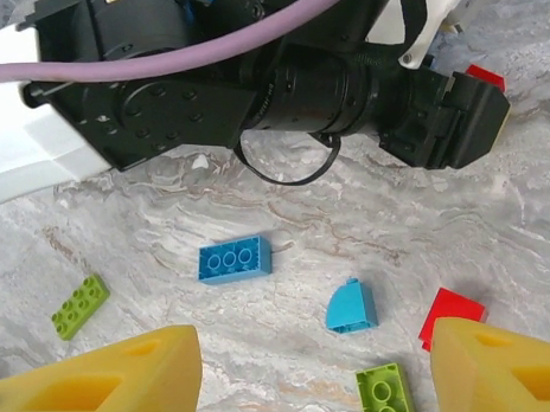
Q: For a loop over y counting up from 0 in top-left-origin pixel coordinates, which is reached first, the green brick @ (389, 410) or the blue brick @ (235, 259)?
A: the blue brick
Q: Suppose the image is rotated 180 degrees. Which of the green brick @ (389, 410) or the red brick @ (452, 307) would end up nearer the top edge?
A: the green brick
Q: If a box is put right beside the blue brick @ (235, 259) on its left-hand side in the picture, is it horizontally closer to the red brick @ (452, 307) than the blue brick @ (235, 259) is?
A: no
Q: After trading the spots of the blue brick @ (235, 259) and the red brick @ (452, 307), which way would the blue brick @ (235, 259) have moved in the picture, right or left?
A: right
